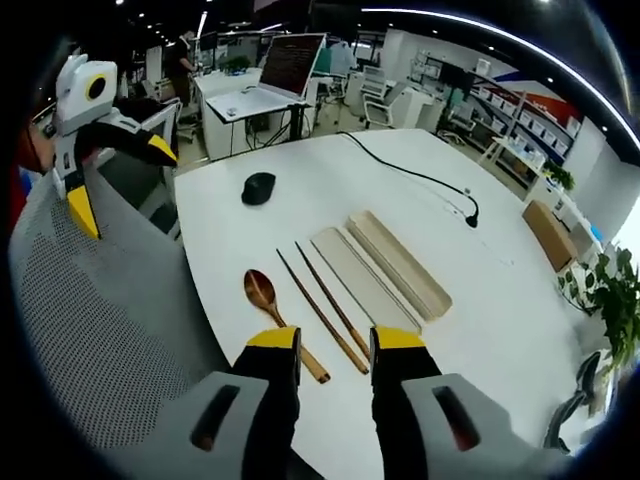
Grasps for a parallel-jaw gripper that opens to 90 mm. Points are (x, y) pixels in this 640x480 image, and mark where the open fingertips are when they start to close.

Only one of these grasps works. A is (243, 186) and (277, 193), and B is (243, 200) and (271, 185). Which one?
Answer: A

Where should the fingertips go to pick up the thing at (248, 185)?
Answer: [[243, 187], [276, 192]]

